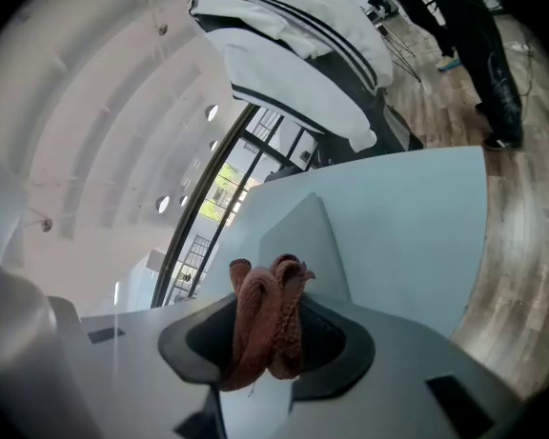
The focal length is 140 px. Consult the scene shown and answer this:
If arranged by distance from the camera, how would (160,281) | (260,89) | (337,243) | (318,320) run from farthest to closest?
(160,281), (260,89), (337,243), (318,320)

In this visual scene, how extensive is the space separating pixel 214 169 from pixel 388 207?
84.8cm

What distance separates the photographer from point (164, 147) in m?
3.572

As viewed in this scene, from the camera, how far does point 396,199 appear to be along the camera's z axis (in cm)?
11.0

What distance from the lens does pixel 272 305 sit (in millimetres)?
77

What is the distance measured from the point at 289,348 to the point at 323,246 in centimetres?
10.5

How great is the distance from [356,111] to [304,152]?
260.8 centimetres

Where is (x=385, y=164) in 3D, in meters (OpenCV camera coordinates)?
(0.125, -0.062, 0.135)

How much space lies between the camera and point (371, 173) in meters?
0.148

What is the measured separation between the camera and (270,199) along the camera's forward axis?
0.392 metres

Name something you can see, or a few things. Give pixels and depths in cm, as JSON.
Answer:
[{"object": "notebook", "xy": [306, 238], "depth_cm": 18.1}, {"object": "bunched reddish-brown cloth", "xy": [266, 314], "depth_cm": 7.5}]

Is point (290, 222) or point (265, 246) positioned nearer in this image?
point (290, 222)

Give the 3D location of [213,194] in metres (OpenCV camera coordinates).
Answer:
(-2.468, -1.024, 5.558)

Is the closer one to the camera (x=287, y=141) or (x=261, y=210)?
(x=261, y=210)

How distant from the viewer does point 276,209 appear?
1.047 feet

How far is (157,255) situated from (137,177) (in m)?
2.815

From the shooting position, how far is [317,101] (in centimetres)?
18.5

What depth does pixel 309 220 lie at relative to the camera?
192 mm
